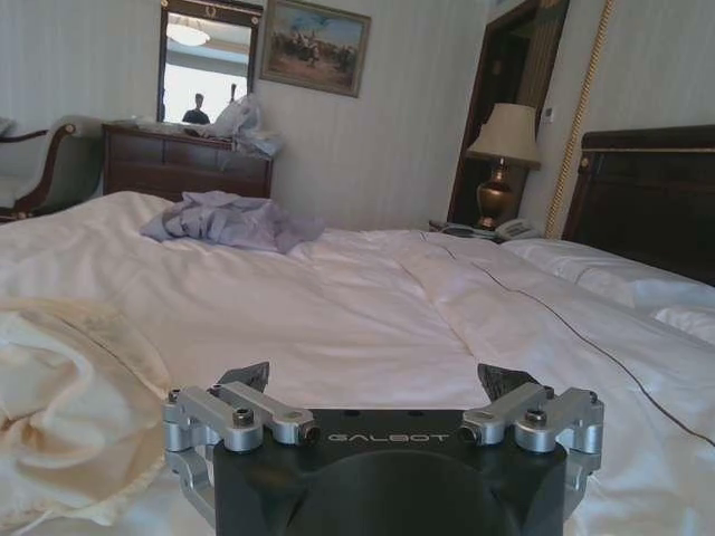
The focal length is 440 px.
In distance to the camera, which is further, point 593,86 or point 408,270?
point 593,86

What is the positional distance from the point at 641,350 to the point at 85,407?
768 millimetres

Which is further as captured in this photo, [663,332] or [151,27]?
[151,27]

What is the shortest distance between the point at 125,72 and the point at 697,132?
11.758 feet

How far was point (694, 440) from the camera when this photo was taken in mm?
506

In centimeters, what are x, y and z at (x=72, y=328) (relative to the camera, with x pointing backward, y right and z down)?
(-39.8, -25.7, 5.3)

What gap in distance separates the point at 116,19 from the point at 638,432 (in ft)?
13.018

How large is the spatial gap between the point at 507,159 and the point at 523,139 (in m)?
0.135

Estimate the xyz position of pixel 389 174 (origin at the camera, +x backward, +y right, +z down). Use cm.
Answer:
(-379.2, 31.7, -83.8)

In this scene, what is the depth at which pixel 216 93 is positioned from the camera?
338.4cm

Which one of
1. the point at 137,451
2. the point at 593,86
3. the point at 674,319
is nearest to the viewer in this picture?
the point at 137,451

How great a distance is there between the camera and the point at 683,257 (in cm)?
155.5

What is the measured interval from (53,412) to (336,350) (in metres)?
0.399

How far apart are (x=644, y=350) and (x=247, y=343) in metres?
0.632

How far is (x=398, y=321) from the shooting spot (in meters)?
0.843

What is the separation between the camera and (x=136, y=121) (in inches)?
122.19

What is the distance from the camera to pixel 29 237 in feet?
3.217

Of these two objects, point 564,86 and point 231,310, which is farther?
point 564,86

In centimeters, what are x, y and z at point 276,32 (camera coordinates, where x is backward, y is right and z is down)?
(-336.8, -59.0, -185.0)

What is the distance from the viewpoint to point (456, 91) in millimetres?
3673

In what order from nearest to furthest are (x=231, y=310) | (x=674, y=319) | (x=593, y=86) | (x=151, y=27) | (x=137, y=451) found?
(x=137, y=451)
(x=231, y=310)
(x=674, y=319)
(x=593, y=86)
(x=151, y=27)

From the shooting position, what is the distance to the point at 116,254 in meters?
0.968

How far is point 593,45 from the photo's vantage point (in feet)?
7.306
